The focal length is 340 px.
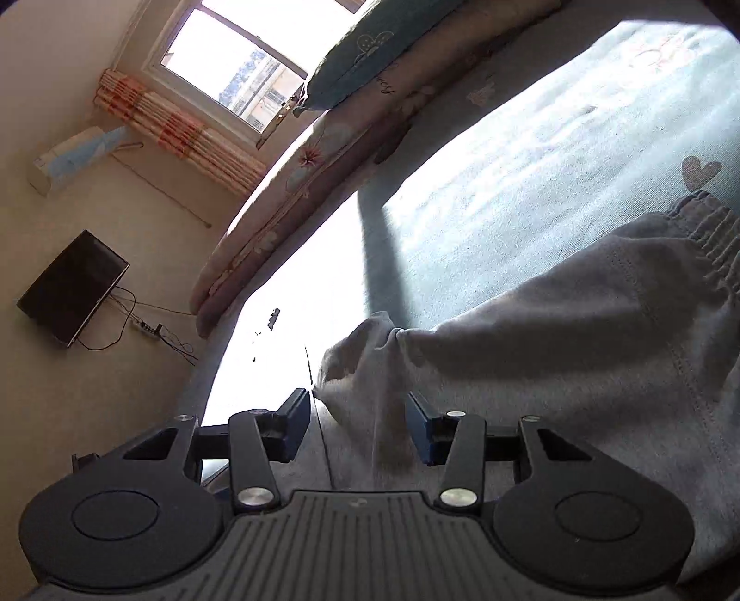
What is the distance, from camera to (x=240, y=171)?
2408 millimetres

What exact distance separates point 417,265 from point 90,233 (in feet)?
7.315

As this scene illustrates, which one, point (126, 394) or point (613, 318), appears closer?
point (613, 318)

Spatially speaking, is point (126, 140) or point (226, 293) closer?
point (226, 293)

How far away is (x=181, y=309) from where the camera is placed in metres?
2.028

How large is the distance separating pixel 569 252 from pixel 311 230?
78.4 cm

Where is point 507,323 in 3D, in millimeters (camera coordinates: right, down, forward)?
(92, 3, 201)

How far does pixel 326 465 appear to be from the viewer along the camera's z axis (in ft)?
0.942

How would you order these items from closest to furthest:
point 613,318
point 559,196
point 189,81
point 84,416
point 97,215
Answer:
point 613,318 → point 559,196 → point 84,416 → point 97,215 → point 189,81

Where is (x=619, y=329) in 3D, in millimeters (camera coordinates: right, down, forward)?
(134, 6, 141)

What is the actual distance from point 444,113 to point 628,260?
2.036 feet

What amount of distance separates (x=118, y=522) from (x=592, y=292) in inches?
8.55

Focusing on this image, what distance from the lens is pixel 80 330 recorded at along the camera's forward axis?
139.7 cm

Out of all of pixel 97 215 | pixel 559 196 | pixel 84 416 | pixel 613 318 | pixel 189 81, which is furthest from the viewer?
pixel 189 81

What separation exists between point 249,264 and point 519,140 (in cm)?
110.0

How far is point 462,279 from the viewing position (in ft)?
0.966

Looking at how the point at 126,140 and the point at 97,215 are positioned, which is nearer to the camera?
the point at 97,215

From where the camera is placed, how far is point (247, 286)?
1.249 m

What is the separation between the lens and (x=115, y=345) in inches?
62.75

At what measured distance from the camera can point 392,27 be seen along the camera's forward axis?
0.640 meters

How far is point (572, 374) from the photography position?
157 millimetres

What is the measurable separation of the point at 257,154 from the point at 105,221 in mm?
1280

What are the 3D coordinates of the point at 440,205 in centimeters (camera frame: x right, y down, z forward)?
(10.1, -13.9, 40.3)
